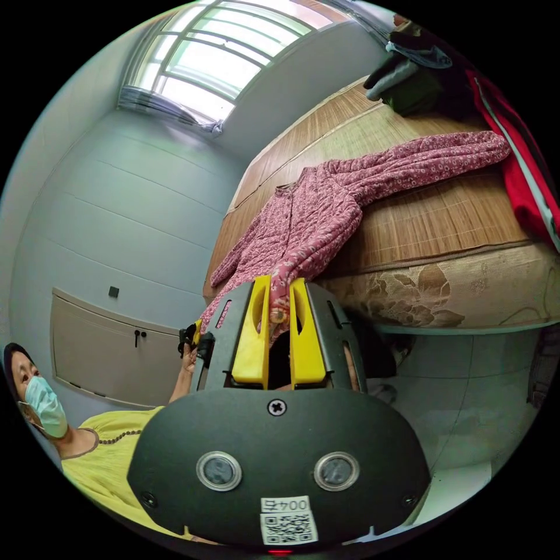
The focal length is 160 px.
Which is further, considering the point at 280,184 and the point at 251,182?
the point at 251,182

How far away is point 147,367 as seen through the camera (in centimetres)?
126.2

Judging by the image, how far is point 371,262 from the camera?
0.326m

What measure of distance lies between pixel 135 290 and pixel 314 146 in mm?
2028

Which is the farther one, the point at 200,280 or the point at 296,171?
the point at 200,280

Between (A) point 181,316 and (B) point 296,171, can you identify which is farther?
(A) point 181,316

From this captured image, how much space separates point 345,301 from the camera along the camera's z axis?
377 millimetres

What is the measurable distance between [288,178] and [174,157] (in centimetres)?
206.0

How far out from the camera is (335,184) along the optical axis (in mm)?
452

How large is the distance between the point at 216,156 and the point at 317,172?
2.338m

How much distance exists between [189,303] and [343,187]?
1871mm

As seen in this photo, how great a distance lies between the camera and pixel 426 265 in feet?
0.764

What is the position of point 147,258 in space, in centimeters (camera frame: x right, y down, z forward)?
(-147.6, -29.1, 143.3)

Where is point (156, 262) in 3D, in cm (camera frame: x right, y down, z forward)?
(-138.9, -24.7, 149.5)

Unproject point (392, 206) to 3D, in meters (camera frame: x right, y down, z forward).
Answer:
(0.270, -0.192, 0.316)

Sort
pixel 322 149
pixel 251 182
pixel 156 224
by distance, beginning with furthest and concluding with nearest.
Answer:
pixel 156 224 > pixel 251 182 > pixel 322 149

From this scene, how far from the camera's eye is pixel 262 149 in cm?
193.8

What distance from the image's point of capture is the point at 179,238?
5.467 feet

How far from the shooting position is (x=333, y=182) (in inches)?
18.09

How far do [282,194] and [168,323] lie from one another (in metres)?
1.746

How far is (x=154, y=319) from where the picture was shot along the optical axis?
4.738 feet

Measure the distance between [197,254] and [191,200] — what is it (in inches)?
28.36

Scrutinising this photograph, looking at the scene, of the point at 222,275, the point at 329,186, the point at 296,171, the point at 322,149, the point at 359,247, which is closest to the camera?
the point at 359,247
